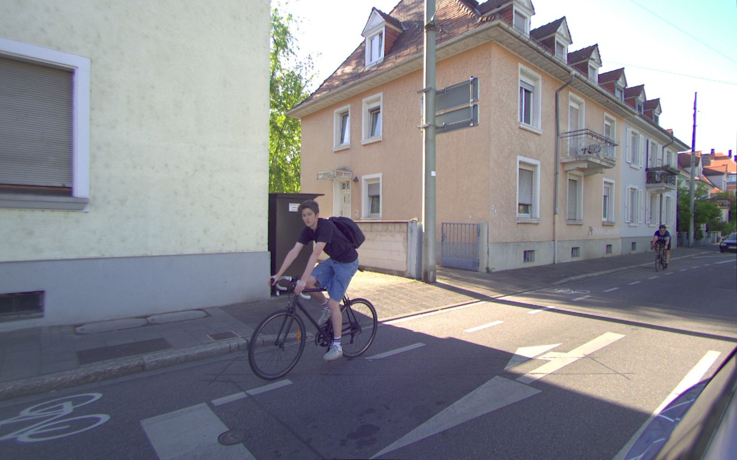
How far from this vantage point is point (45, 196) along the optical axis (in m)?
5.03

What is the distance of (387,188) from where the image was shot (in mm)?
15712

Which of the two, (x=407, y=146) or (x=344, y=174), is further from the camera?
(x=344, y=174)

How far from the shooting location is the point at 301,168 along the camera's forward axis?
20.9 metres

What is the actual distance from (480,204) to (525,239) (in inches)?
99.9

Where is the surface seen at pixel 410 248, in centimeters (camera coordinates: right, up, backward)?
(124, -59, -1003)

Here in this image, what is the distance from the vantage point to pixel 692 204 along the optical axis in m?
30.9

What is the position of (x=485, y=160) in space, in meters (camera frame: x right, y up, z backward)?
(3.93, 2.02, -12.24)

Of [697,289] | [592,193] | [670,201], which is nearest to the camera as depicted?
[697,289]

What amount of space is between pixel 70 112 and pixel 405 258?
7.52 meters

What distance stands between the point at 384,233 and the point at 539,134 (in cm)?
757

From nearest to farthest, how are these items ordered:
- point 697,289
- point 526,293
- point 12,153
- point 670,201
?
point 12,153 → point 526,293 → point 697,289 → point 670,201

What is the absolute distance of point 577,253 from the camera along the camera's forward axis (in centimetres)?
1668

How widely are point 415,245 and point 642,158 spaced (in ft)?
65.4

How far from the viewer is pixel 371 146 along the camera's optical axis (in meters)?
16.5

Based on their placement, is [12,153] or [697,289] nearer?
[12,153]

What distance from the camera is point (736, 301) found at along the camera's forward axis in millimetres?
8005

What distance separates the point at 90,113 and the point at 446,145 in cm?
1059

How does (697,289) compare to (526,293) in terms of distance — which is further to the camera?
(697,289)

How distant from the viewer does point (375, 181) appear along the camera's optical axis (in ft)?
54.5

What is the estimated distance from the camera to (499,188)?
12456 millimetres

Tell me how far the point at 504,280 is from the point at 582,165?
924 cm

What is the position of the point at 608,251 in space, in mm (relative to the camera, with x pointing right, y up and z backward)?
(12140, -1242, -18864)
